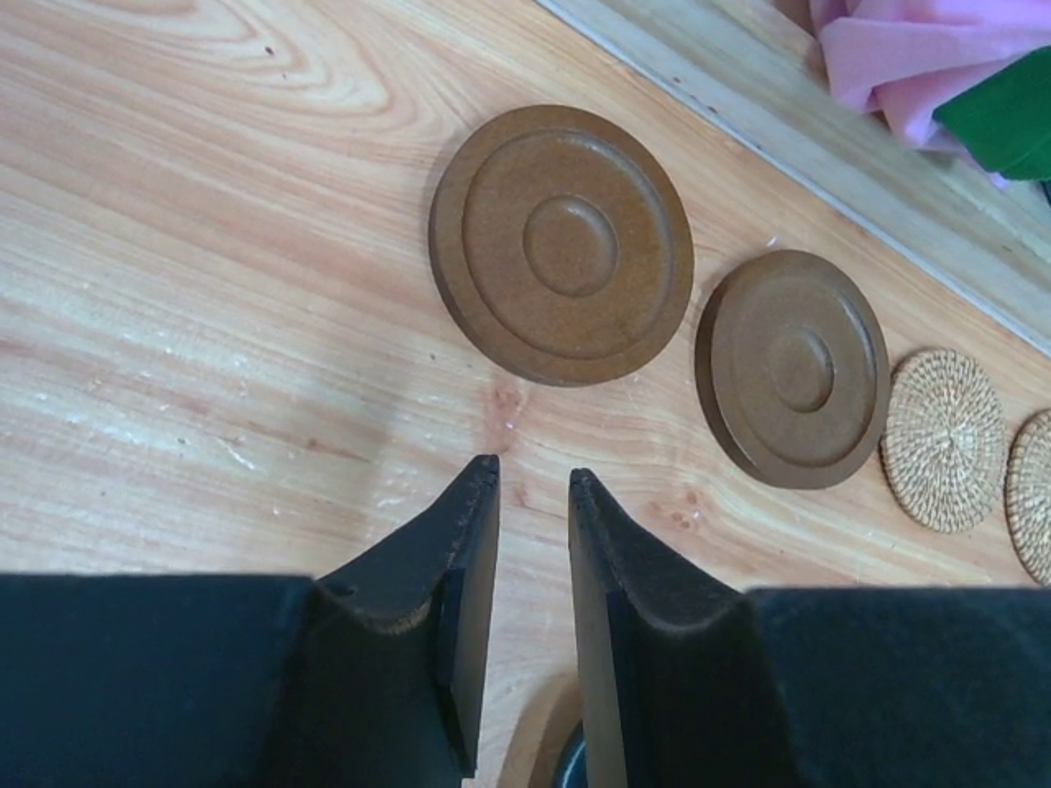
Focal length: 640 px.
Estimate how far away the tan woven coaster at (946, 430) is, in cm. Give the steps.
Real span ≈ 9.4 cm
Opposite edges: (944, 350), (944, 531)
Span in the image = 531 − 350 = 181 px
Depth = focal length × real span / span in the image = 640 × 9.4 / 181 = 33.2 cm
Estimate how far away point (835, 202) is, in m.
0.32
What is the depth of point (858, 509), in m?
0.31
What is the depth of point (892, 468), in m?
0.31
